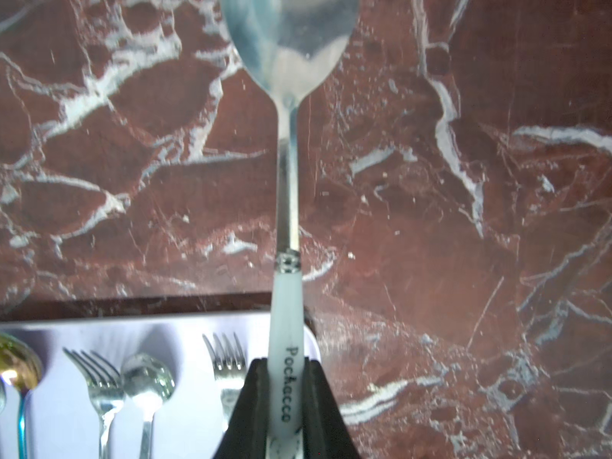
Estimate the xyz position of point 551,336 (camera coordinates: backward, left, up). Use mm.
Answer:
(-220, -194, -79)

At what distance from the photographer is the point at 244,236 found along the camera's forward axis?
18.6 cm

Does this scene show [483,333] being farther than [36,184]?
Yes

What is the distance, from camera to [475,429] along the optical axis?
0.223 m

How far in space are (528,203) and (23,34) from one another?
37.5 centimetres

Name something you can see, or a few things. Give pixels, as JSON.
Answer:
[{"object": "spoon", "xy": [287, 191]}]

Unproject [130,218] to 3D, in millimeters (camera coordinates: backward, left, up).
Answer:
(-177, 127, 7)

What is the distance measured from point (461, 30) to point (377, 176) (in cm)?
11.0

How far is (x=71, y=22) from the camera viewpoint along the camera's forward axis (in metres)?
0.160

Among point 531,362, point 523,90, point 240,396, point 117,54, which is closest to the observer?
point 240,396

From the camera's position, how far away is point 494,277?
0.210 metres

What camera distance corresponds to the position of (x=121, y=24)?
0.163m

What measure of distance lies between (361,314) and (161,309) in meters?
0.151

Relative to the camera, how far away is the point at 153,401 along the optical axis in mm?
184

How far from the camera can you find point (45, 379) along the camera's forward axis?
18.0 cm

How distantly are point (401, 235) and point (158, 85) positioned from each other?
20.0cm

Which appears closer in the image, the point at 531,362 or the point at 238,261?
the point at 238,261

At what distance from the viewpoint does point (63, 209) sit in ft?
0.564
